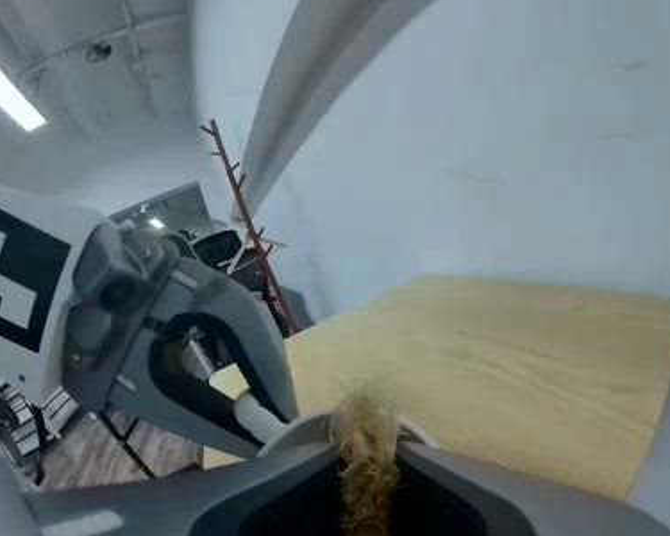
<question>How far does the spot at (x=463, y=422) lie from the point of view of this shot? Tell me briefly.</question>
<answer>The camera is 211 mm from the spot at (x=463, y=422).</answer>
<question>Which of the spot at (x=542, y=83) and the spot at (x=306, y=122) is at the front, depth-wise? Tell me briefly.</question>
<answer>I'd say the spot at (x=542, y=83).</answer>
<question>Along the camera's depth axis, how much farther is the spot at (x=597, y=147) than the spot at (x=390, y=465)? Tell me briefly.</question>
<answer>200 mm.</answer>
